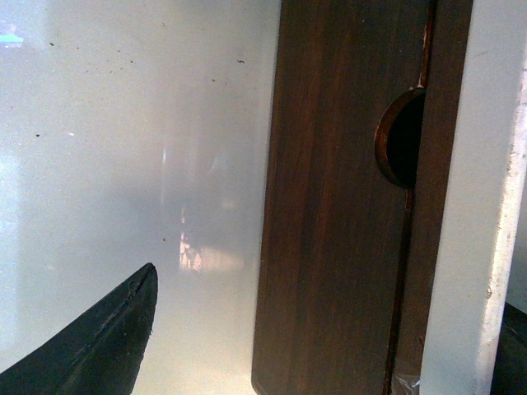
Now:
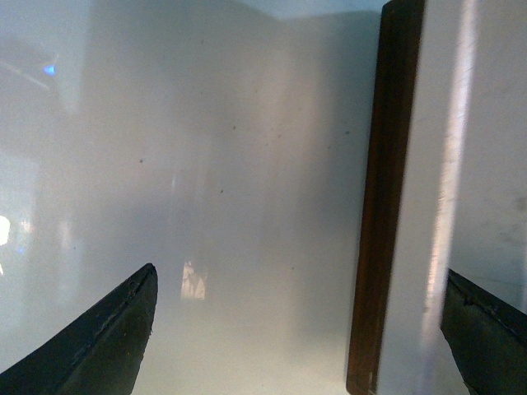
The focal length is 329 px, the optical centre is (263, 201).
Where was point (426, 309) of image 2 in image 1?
moved
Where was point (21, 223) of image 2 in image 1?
out of view
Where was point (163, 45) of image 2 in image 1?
out of view
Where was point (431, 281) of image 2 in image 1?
moved
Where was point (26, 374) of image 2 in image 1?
on the gripper
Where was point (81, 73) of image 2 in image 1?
out of view
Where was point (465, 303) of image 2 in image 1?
on the gripper
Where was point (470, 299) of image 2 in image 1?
on the gripper
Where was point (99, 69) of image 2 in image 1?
out of view
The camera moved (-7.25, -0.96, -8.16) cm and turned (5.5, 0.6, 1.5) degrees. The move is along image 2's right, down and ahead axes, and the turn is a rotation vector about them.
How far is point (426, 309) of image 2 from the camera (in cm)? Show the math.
In image 1: it moved, so can't triangulate
Estimated depth: about 8.9 cm
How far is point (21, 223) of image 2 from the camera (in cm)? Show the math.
In image 1: out of view, so can't triangulate
Estimated depth: about 18.8 cm
